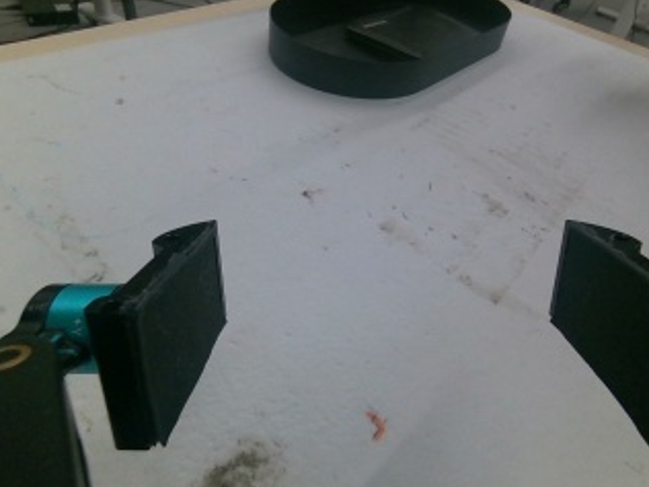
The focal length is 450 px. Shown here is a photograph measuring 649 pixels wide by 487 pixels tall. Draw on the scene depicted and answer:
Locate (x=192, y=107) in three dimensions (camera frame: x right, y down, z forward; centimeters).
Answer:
(-9.3, -9.6, 32.0)

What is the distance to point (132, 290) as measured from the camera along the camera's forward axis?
0.244ft

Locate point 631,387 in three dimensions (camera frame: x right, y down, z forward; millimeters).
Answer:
(56, 26, 77)

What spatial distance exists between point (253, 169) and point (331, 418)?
16.0 centimetres

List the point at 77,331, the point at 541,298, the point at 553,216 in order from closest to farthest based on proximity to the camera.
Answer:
the point at 77,331
the point at 541,298
the point at 553,216

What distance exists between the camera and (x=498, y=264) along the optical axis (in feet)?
0.791

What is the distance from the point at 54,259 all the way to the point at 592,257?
8.65 inches

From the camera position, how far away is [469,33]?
479mm

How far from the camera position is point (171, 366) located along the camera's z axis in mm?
79

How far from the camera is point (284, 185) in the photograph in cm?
26.9

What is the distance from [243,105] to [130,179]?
10.8cm

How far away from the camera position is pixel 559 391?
190 mm

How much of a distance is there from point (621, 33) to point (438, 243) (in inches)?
115.23

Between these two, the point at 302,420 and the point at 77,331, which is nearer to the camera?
the point at 77,331

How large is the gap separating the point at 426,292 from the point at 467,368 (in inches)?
1.69

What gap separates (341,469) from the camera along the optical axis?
0.526ft

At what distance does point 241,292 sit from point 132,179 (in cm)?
10.4

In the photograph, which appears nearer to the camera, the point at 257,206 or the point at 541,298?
the point at 541,298

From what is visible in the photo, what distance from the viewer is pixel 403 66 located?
0.343 metres

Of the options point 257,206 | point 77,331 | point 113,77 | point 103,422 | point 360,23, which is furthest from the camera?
point 360,23

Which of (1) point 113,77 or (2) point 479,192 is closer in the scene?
(2) point 479,192

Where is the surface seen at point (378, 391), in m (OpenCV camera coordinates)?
(0.023, 0.061, 0.182)

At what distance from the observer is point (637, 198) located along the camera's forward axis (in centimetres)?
30.1
